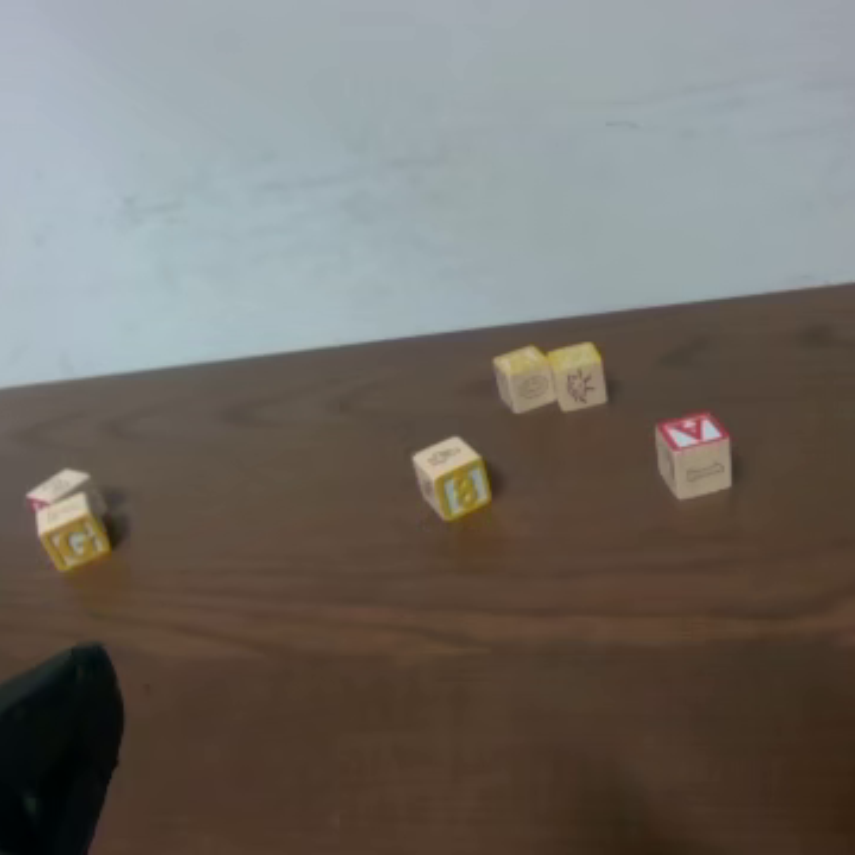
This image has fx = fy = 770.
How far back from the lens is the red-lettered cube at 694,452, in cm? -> 37.4 cm.
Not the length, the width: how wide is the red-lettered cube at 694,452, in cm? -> 3.4 cm.
